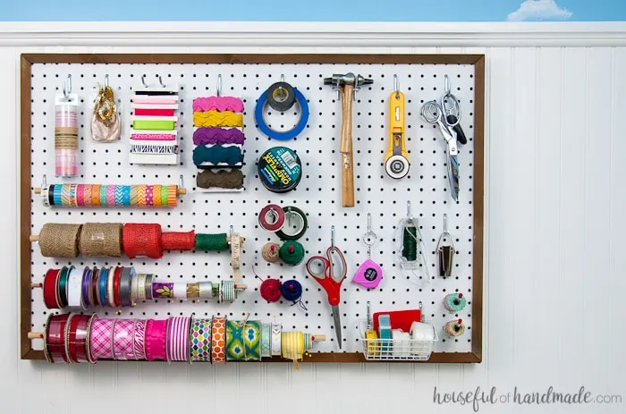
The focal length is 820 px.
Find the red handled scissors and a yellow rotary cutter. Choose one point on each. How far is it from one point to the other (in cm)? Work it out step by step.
Red handled scissors: pixel (330, 279), depth ≈ 180.4 cm
Yellow rotary cutter: pixel (396, 136), depth ≈ 180.8 cm
Offset across the image ≈ 34.6 cm
Depth offset = 180.8 − 180.4 = 0.4 cm
Distance = √(offset across the image² + depth offset²) = √(34.6² + 0.4²) = 34.6 cm
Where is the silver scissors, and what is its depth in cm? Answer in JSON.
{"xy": [449, 136], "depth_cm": 180.6}
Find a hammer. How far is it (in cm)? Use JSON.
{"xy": [345, 144], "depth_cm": 179.1}
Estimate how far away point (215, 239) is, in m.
1.797
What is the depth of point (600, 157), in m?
1.857
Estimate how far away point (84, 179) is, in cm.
183.8
